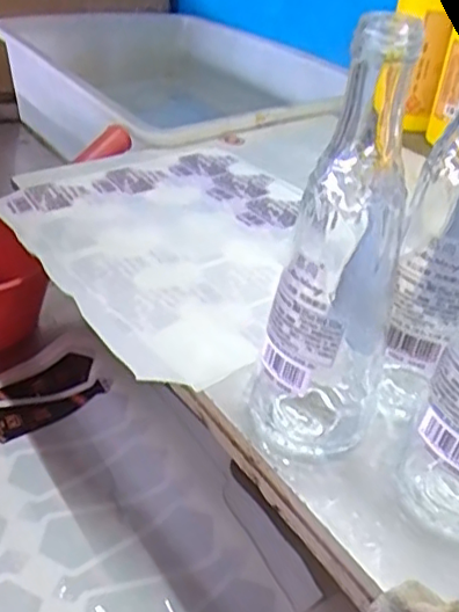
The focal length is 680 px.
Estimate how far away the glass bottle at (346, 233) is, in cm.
32.5
